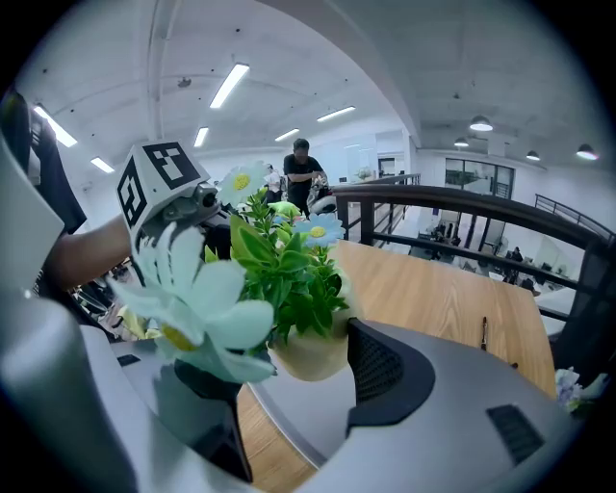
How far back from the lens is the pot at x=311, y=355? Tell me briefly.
Around 0.09 m.
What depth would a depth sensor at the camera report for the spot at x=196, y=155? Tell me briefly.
It's 3.82 m away.
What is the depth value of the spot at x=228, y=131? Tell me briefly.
4.17 m or so.
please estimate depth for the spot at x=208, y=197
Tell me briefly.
The camera is 0.14 m from the spot at x=208, y=197.
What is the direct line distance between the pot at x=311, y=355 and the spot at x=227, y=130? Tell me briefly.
Roughly 6.60 m in a straight line.
